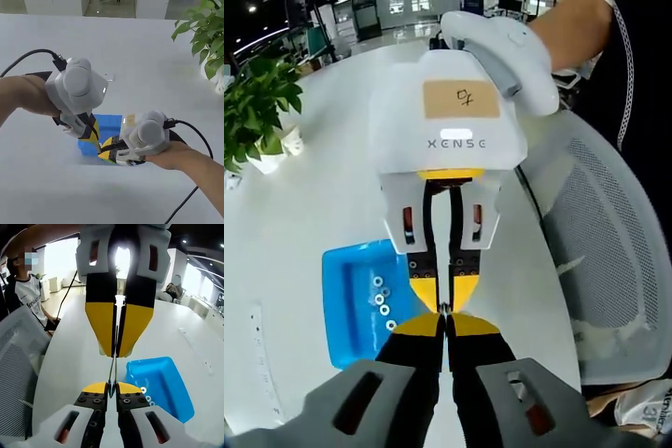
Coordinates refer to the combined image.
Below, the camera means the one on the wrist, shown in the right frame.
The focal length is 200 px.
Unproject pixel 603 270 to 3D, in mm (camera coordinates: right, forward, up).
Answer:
(239, 227, -70)

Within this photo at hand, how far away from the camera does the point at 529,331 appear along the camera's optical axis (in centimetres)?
23.8

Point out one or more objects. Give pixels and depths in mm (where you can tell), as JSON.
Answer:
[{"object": "table", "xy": [283, 243], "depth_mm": 303}, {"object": "container", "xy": [348, 326], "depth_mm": 237}, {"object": "plant", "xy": [249, 112]}]

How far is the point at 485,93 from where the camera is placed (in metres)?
0.06

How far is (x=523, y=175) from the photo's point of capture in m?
0.36

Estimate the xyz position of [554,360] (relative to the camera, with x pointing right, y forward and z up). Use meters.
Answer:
(0.163, 0.212, -0.206)

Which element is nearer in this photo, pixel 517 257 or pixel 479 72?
pixel 479 72

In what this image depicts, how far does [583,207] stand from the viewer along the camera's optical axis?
0.876 feet

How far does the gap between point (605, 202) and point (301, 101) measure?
1163 millimetres

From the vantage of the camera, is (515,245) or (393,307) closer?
(393,307)

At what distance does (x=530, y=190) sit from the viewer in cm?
35.9

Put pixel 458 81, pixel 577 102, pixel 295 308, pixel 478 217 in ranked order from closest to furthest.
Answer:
pixel 458 81, pixel 478 217, pixel 577 102, pixel 295 308

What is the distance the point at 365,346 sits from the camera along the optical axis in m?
0.23

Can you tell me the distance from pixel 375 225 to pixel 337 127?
0.37 metres

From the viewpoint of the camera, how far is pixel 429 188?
0.452ft

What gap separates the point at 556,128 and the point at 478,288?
291mm

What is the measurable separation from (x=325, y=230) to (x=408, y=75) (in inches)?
13.47

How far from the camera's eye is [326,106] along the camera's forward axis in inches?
20.96
